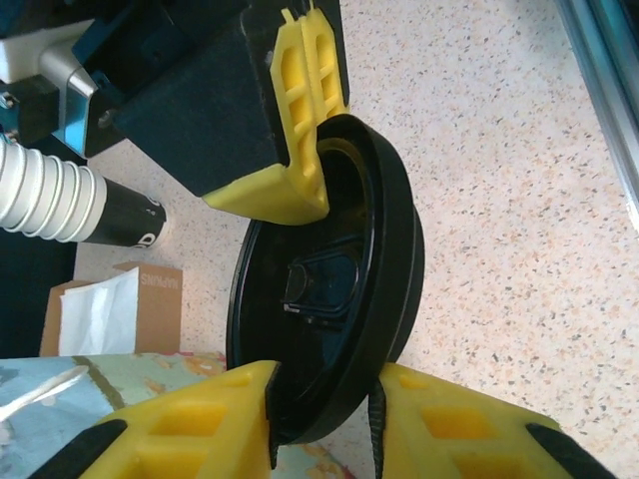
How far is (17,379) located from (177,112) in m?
0.242

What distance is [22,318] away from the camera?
1.871ft

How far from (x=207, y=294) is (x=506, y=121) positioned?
1.121 feet

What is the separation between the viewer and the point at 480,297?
27.9 centimetres

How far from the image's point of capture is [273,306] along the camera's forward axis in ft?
0.456

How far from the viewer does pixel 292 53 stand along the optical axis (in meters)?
0.101

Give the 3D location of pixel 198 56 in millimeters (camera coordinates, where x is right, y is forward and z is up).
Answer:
(-29, 92, 43)

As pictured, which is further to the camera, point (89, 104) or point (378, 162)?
point (89, 104)

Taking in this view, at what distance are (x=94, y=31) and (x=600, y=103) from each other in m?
0.303

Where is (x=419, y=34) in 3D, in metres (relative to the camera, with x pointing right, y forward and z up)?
(0.093, 0.358, 0.190)

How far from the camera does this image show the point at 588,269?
24.7 centimetres

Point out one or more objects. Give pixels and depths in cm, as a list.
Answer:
- black plastic lid [329,289]: 12.3 cm
- napkin box [120,309]: 45.0 cm

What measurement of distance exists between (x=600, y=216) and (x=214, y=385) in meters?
0.271

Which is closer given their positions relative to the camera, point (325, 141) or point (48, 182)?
point (325, 141)

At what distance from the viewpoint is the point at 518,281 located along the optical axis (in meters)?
0.268

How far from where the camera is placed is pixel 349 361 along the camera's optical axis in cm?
8.0

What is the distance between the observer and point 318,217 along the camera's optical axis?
0.130 m
